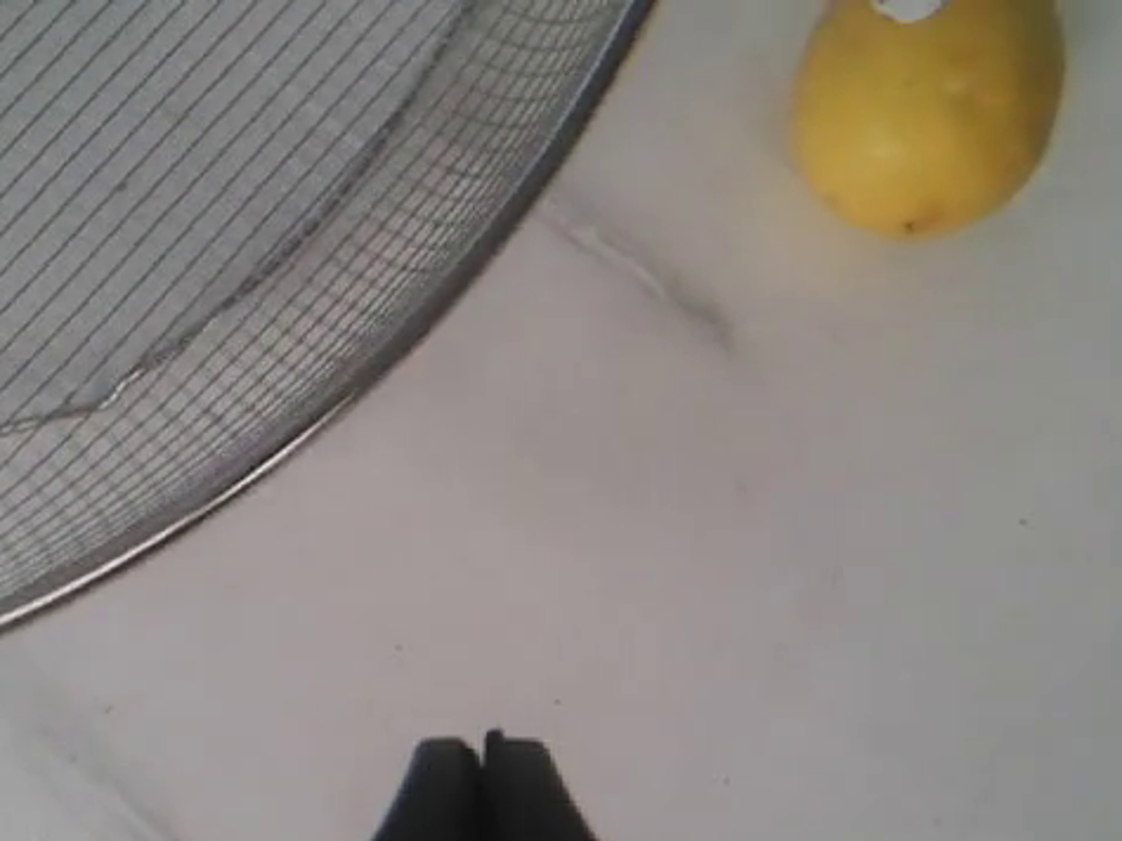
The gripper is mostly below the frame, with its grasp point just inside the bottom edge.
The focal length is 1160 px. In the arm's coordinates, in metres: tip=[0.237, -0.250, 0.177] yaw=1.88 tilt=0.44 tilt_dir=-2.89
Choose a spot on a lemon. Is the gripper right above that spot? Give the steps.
Lemon: pixel (927, 107)
Spot straight below the gripper: (455, 698)
Offset right in the image: about 0.095 m
Offset up in the image: about 0.122 m
Image right, in the arm's axes = (cos(yaw), sin(yaw)) = (cos(1.88), sin(1.88)) = (-0.304, 0.953)
Image up, in the arm's axes = (-sin(yaw), cos(yaw)) = (-0.953, -0.304)
Move = offset right * image right + offset up * image up = 0.095 * (-0.304, 0.953) + 0.122 * (-0.953, -0.304) = (-0.145, 0.053) m
Goal = tip + move = (0.237, -0.250) + (-0.145, 0.053) = (0.092, -0.197) m
Length of the move = sqrt((-0.145)^2 + 0.053^2) = 0.154 m
Lined up (within 0.02 m)? 0.154 >= 0.02, so no
